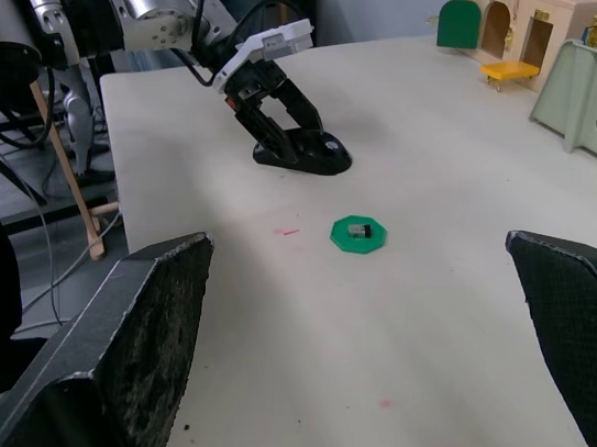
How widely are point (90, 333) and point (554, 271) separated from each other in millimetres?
82

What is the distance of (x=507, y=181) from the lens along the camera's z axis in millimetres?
427

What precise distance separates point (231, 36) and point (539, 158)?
0.36 m

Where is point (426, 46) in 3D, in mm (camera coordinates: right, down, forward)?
(242, -337, 788)

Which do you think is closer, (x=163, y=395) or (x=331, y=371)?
(x=163, y=395)

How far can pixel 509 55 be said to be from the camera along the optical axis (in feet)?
2.08

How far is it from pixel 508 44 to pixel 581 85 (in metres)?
0.24

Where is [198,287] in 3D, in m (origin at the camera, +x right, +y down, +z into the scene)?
(-0.022, 0.014, 0.095)

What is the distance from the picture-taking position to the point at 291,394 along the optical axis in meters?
0.26

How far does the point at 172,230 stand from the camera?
1.278 ft

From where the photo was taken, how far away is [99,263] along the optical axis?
142.2 cm

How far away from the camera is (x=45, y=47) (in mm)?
362

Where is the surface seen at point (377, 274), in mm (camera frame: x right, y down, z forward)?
(62, 39, 332)

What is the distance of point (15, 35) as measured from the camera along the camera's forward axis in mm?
336

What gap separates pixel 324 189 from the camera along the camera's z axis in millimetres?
428

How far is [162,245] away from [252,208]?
0.33 meters

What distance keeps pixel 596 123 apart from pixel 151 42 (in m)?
0.47

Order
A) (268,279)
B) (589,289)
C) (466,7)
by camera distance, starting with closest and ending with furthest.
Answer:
(589,289), (268,279), (466,7)

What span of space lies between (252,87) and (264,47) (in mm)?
40

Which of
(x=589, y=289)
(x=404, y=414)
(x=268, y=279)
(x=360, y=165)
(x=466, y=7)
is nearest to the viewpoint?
(x=589, y=289)

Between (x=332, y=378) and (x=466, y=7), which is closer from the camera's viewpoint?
(x=332, y=378)

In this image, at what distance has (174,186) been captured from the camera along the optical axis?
1.456 feet

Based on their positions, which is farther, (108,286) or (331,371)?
(331,371)
